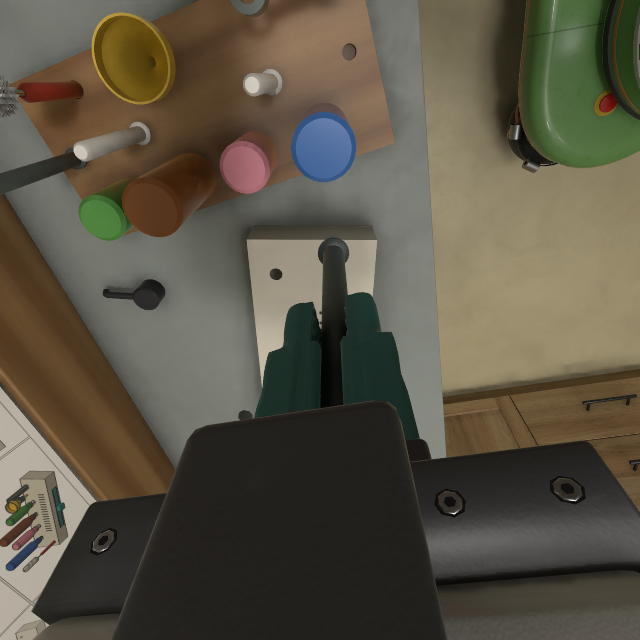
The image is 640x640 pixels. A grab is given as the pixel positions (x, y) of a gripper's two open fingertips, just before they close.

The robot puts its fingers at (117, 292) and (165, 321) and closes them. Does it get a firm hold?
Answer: No

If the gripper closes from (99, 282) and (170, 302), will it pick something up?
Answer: Yes

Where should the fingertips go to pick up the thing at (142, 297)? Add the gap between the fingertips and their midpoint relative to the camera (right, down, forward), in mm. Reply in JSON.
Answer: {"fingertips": [[139, 263], [147, 316]], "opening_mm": 66, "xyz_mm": [-195, -31, 434]}

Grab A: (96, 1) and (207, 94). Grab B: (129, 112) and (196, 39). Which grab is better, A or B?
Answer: A

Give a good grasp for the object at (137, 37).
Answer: [[138, 106], [159, 12]]

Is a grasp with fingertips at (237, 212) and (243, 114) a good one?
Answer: No

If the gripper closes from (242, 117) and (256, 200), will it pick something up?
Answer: Yes

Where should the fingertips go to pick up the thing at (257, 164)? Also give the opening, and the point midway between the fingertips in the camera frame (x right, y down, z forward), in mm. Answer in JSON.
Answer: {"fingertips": [[223, 126], [278, 191]], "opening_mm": 61, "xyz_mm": [-53, -124, 306]}

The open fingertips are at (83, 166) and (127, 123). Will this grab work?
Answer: Yes

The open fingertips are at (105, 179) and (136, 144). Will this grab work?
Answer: No

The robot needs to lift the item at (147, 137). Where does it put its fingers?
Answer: [[84, 121], [123, 167]]

